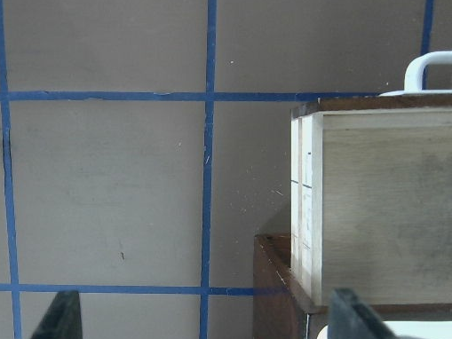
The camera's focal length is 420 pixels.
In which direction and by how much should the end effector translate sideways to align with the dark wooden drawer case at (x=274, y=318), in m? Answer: 0.077 right
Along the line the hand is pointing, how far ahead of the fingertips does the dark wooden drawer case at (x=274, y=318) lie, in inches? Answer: 8.2
